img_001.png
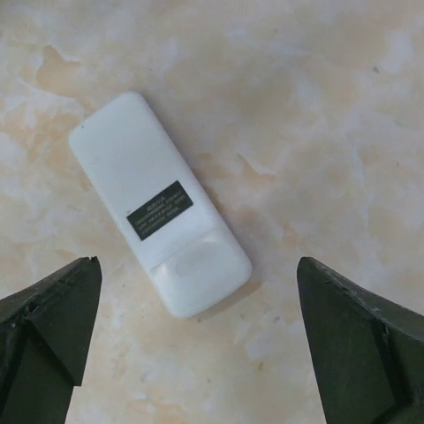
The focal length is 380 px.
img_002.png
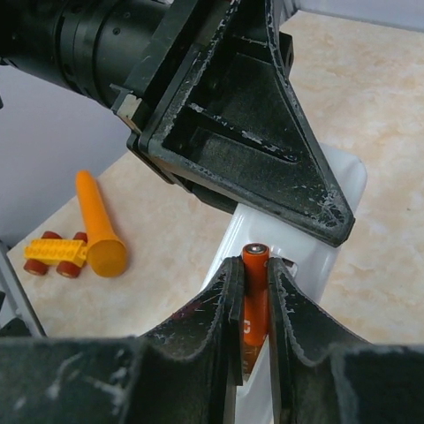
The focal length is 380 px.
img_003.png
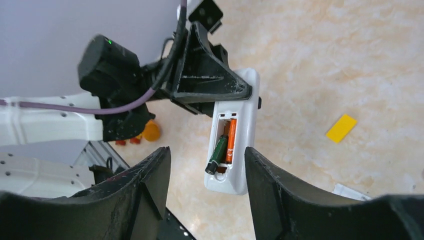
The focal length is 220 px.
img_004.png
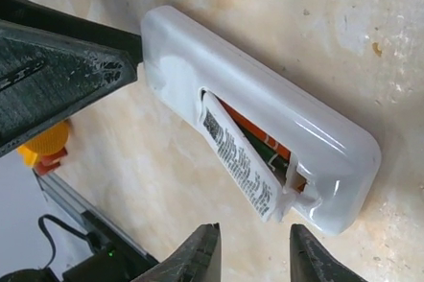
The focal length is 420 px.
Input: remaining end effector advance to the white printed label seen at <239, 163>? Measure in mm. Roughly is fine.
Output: 31
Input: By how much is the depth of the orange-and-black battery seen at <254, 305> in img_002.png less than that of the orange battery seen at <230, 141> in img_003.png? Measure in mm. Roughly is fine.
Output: 76
